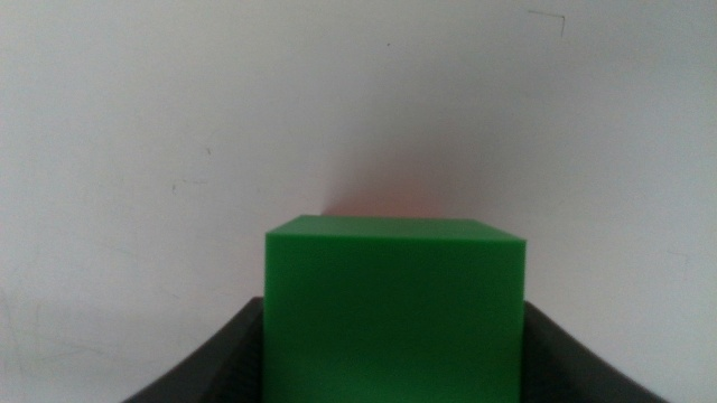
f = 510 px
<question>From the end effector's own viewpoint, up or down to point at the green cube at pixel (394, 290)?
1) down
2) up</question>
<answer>2</answer>
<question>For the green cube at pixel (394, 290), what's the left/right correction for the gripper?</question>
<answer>0.1 cm to the right</answer>
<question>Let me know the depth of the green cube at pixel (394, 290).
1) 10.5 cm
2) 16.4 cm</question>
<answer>1</answer>
